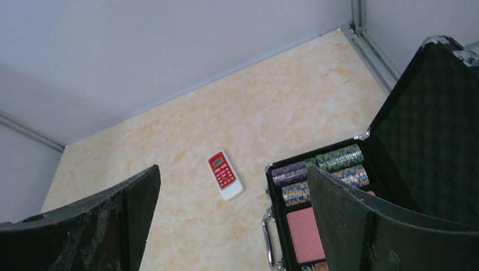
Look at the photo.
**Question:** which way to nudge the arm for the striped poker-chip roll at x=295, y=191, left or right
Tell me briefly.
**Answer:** Right, that's it.

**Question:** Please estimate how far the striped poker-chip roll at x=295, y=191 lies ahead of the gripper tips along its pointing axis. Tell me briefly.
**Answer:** 14.0cm along the approach axis.

